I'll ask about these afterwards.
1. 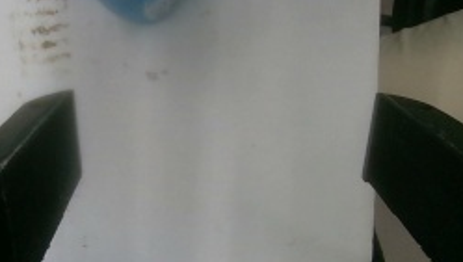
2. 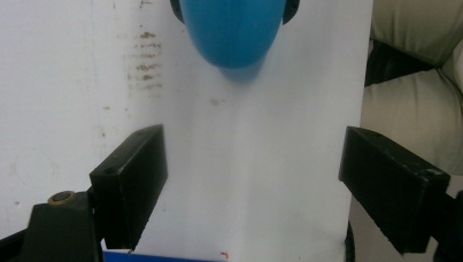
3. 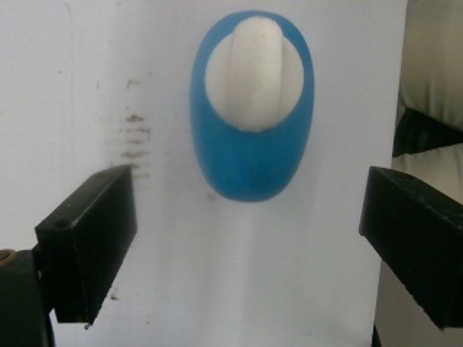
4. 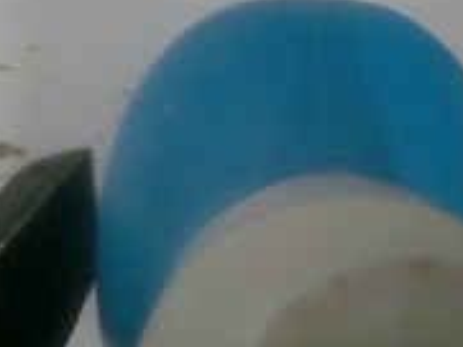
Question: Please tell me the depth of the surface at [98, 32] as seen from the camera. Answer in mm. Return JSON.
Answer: {"result_mm": 217}

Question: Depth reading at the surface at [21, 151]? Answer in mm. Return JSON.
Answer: {"result_mm": 225}

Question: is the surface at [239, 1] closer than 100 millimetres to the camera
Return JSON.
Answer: {"result": false}

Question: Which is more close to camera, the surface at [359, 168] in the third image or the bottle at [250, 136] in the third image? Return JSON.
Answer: {"result": "bottle at [250, 136] in the third image"}

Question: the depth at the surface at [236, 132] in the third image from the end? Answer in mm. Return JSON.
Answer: {"result_mm": 285}

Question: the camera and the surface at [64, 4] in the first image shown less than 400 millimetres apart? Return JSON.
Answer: {"result": true}

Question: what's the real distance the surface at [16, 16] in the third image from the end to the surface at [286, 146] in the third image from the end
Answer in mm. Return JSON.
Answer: {"result_mm": 335}

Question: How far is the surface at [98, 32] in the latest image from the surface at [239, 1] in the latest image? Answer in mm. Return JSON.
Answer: {"result_mm": 56}

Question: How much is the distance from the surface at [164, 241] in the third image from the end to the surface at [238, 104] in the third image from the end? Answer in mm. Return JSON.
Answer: {"result_mm": 194}

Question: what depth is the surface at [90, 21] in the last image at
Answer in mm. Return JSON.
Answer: {"result_mm": 216}

